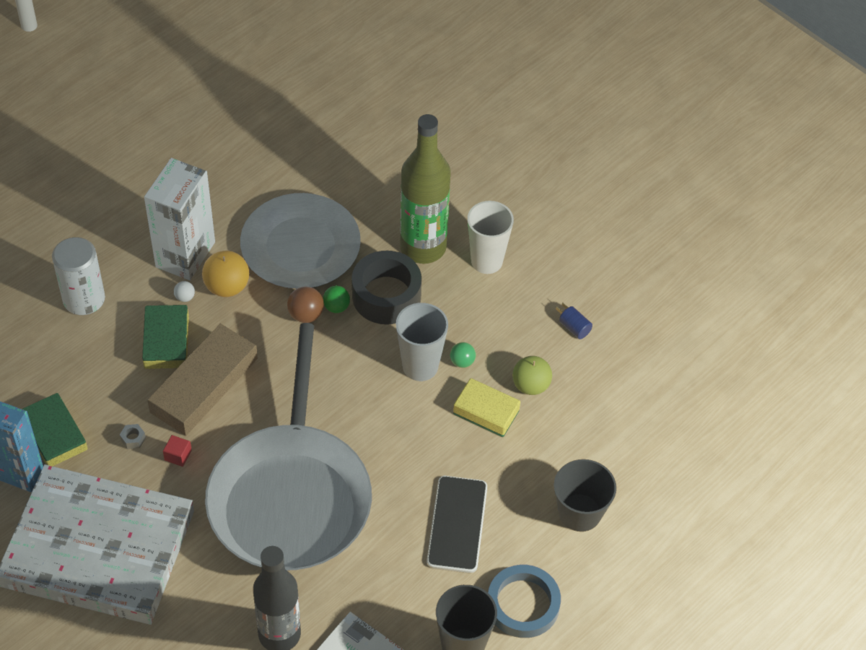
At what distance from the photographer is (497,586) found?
254.2cm

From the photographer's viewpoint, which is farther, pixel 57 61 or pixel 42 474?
pixel 57 61

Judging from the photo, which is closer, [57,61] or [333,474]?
[333,474]

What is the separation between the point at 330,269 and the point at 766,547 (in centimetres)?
80.8

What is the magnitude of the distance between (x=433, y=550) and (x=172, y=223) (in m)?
0.64

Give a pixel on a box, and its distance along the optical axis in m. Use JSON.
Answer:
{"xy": [180, 218], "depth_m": 2.731}

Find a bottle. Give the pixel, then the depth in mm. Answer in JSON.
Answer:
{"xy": [425, 197], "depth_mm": 2754}

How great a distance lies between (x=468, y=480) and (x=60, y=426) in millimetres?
610

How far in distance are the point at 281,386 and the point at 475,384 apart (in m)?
0.30

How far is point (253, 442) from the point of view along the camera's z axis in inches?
104.48

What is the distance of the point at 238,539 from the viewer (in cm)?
259.5

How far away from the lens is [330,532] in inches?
102.61

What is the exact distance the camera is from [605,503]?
8.564 ft

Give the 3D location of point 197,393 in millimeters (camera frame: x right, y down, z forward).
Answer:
(-353, 103, 2695)

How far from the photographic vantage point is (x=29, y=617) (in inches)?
99.25

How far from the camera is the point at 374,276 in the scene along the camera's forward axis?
2867 mm

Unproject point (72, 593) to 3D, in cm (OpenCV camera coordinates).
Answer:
(-50.2, 37.4, 250.7)

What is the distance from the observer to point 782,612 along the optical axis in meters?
2.56

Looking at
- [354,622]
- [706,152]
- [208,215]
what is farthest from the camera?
[706,152]
